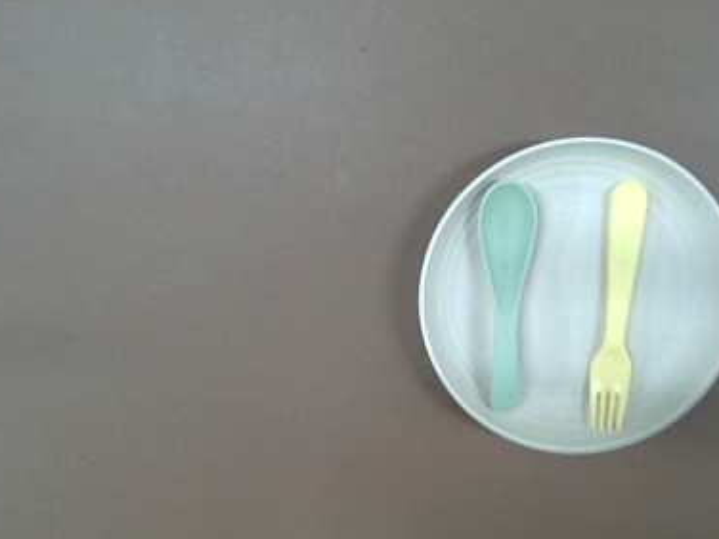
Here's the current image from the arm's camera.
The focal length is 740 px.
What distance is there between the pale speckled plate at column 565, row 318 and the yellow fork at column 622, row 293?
It's about 1.6 inches.

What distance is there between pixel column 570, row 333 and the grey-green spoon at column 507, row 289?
It's about 2.1 inches.

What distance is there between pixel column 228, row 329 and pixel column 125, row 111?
It's about 6.1 inches.

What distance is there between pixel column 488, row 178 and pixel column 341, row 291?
It's about 4.7 inches.

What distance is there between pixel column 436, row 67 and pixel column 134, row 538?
It's about 15.4 inches.

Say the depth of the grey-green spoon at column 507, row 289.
Roughly 18.4 inches from the viewpoint.

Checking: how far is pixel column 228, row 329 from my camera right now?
Estimated at 19.9 inches.

